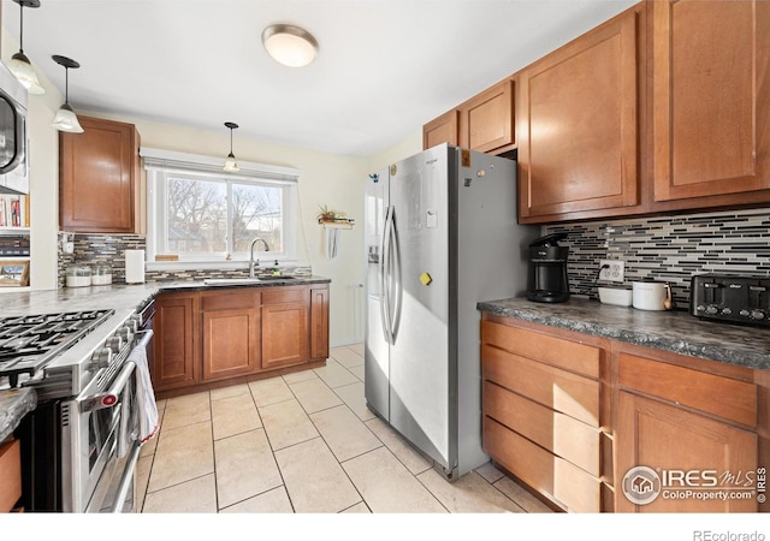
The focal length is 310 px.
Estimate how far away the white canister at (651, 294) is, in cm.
150.0
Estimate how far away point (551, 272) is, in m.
1.71
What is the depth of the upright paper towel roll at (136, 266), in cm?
268.2
